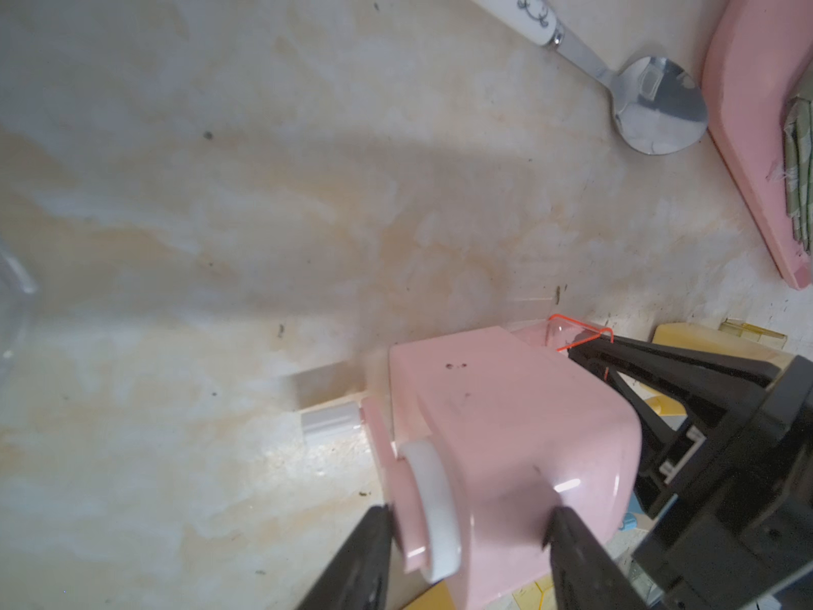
The camera depth at the spoon is 15.7 cm.
Measured sideways from the fingers, the position of the spoon is 9.3 cm to the right.
In the camera picture, the jaws need to travel toward the spoon by going up.
